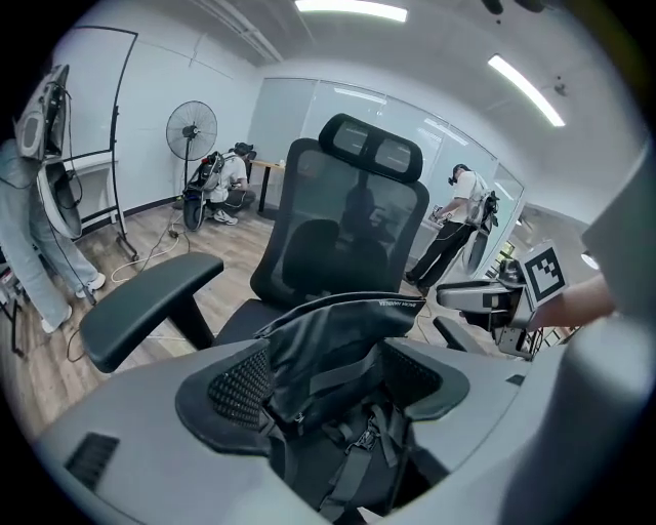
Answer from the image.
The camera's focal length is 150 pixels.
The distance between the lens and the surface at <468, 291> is 16 cm.
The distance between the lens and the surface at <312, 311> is 18 cm.
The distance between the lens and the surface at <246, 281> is 103 cm.
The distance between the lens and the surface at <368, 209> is 49 cm.
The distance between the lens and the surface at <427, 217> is 186 cm.
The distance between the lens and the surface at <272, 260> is 44 cm.
